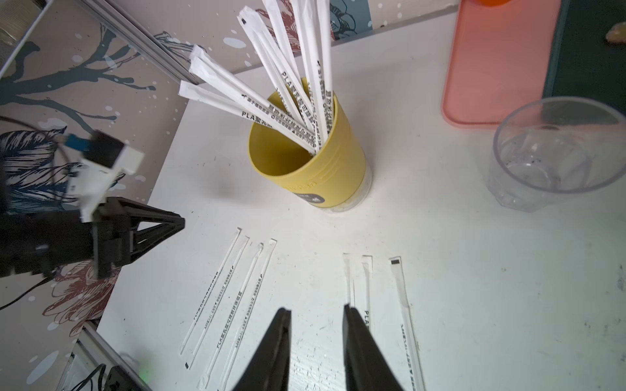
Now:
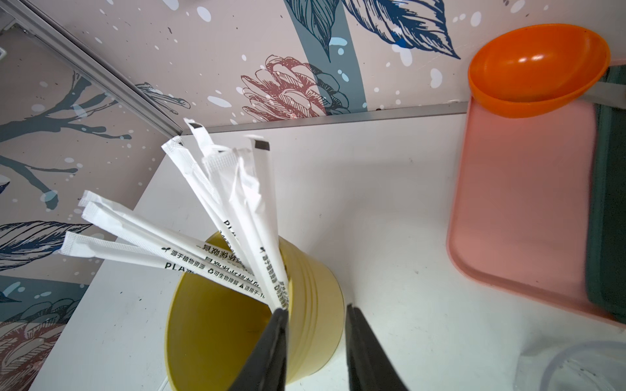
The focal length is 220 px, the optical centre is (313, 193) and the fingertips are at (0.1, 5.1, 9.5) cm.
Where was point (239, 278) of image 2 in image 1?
[291, 125]
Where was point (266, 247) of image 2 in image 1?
[321, 61]
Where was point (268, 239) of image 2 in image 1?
[324, 54]
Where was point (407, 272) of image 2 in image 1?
[410, 137]
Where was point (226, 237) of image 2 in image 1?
[281, 92]
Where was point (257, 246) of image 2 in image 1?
[315, 57]
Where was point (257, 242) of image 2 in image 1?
[316, 54]
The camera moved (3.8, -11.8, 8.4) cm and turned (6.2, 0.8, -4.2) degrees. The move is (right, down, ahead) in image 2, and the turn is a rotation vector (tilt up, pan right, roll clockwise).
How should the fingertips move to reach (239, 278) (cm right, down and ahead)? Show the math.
In image 1: (291, 125)
Lens distortion: small, but non-square pixels can throw off triangulation
Depth by eye ≈ 18.9 cm
Right of the camera ≈ -6.5 cm
Down from the camera ≈ 6.9 cm
Offset = (right, down, depth) − fingertips = (-6.5, 6.9, 18.9) − (0.1, 5.1, 9.5) = (-6.6, 1.8, 9.4) cm
Between the fingers? no
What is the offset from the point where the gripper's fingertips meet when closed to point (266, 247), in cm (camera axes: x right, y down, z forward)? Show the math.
In image 1: (321, 61)
Lens distortion: small, but non-square pixels can throw off triangulation
Depth by eye ≈ 12.5 cm
Right of the camera ≈ -2.7 cm
Down from the camera ≈ 2.9 cm
Offset = (right, down, depth) − fingertips = (-2.7, 2.9, 12.5) − (0.1, 5.1, 9.5) = (-2.8, -2.2, 3.0) cm
Between the fingers? no
